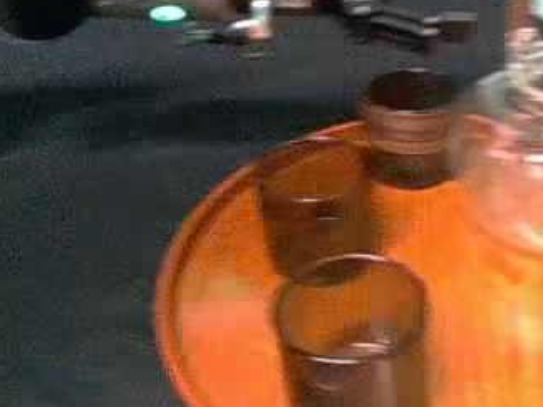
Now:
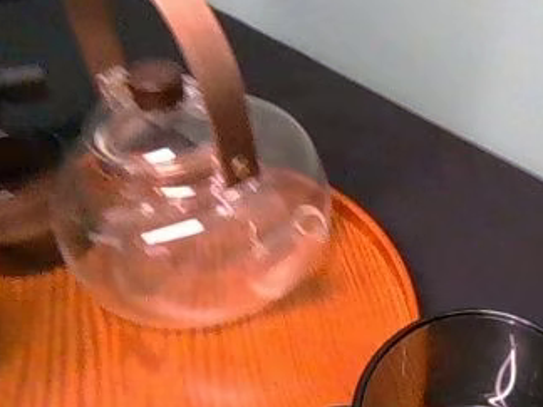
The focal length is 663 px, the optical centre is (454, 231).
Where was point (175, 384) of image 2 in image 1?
[531, 296]
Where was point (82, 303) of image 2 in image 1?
[448, 219]
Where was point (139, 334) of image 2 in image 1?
[502, 250]
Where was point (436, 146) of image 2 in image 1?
out of view
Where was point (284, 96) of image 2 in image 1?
out of view
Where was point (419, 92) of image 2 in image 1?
out of view
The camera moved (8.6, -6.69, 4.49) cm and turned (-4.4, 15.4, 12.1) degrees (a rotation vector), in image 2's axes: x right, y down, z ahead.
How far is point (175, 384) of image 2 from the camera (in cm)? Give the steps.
Same point in image 1: (531, 296)
Lens distortion: small
Corrected for the turn = (531, 296) rotated by (4.4, -15.4, -12.1) degrees = (360, 246)
Shift in x = 360 - 175 = 185 px
Pixels from centre = 360 - 454 = -94 px
Depth = (focal length · move right - pixels from centre · move ahead) / shift = (663 · 8.6 - (-94) · 4.49) / 185 = (5701.8 - (-422.06)) / 185 = 6123.86 / 185 = 33.1 cm
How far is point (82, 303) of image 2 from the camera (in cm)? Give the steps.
Same point in image 1: (448, 219)
Lens distortion: small
Corrected for the turn = (448, 219) rotated by (4.4, -15.4, -12.1) degrees = (258, 187)
Shift in x = 258 - 82 = 176 px
Pixels from centre = 258 - 454 = -196 px
Depth = (focal length · move right - pixels from centre · move ahead) / shift = (663 · 8.6 - (-196) · 4.49) / 176 = (5701.8 - (-880.04)) / 176 = 6581.84 / 176 = 37.4 cm
